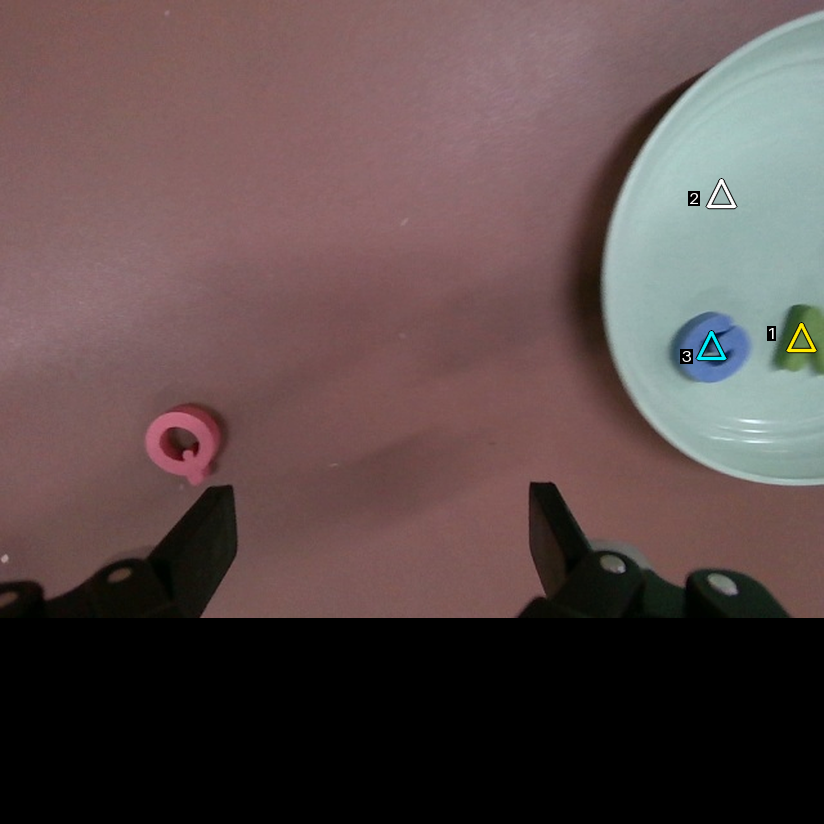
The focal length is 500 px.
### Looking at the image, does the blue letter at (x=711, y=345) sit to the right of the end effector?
Yep

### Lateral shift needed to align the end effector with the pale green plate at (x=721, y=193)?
Right 14.8 cm

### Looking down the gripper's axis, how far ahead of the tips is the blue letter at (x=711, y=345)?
6.8 cm

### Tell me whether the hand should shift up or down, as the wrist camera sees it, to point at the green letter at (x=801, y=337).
Up

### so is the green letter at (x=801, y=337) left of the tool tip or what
Nope

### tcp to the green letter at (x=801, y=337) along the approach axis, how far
6.7 cm

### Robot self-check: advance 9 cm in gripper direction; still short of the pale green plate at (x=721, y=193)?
Nope

